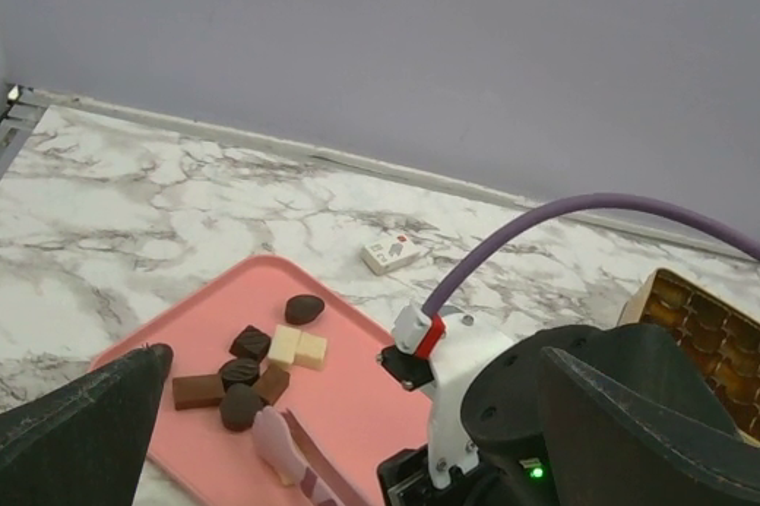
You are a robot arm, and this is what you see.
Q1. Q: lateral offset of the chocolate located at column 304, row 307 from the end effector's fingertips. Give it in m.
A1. 0.054m to the left

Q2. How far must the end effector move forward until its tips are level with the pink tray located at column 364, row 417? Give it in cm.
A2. 16.4cm

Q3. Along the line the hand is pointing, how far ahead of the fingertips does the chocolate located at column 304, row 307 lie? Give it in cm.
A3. 25.8cm

